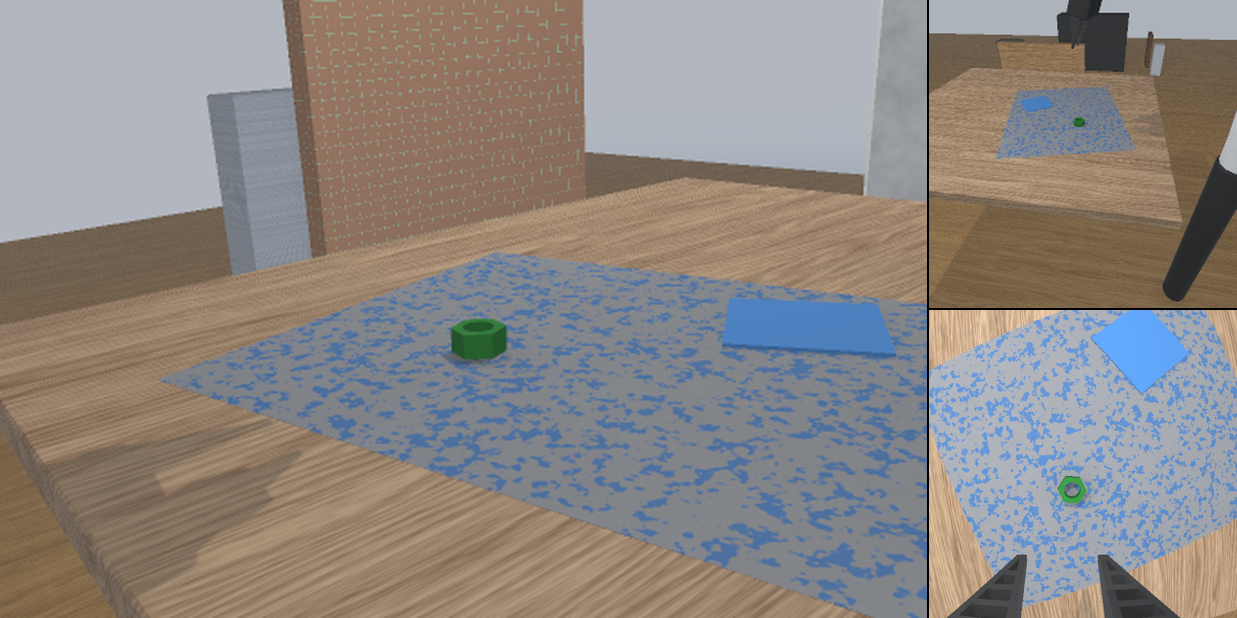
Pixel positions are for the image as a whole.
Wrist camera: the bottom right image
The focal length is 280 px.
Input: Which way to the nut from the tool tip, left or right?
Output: right
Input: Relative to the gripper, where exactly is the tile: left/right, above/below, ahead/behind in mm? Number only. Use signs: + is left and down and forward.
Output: [-111, -120, 275]
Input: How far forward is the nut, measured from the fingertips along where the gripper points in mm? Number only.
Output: 209
